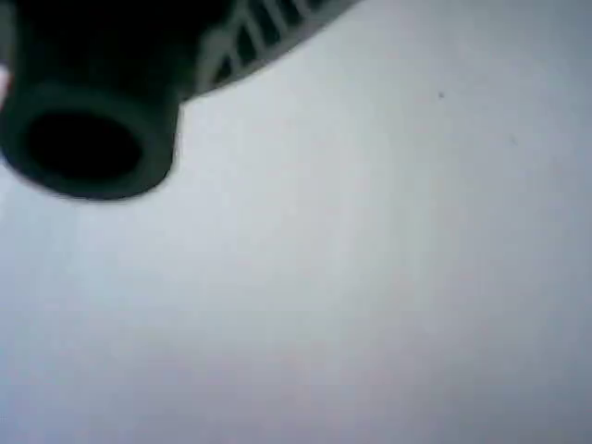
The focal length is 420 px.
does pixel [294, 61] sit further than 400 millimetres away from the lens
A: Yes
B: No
B
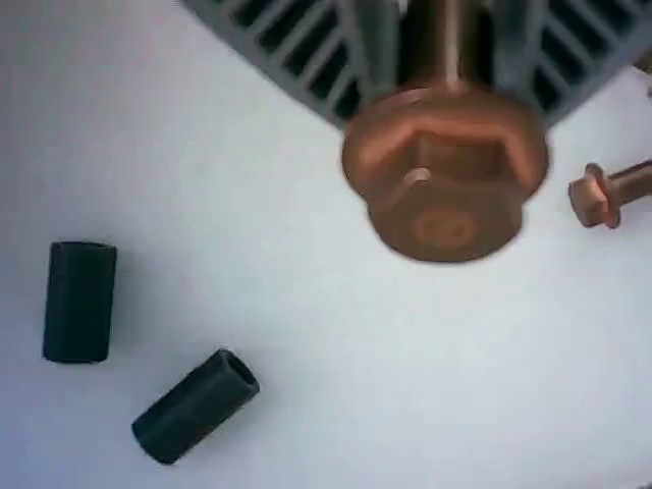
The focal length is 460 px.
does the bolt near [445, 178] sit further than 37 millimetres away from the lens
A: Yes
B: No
A
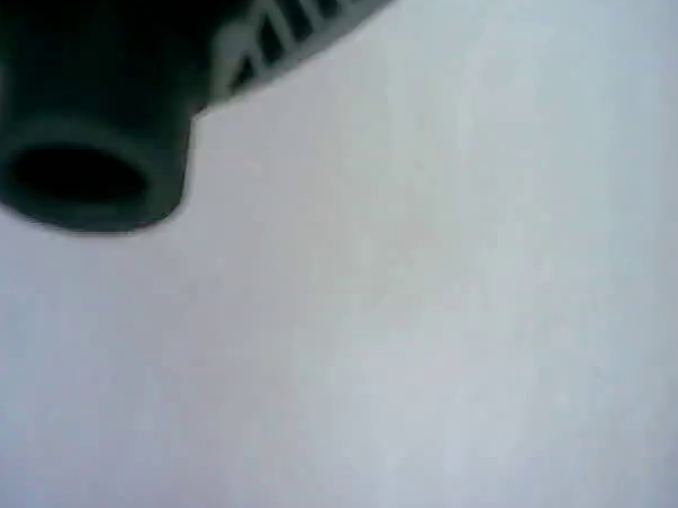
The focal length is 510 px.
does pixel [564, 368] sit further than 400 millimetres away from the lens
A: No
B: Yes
A
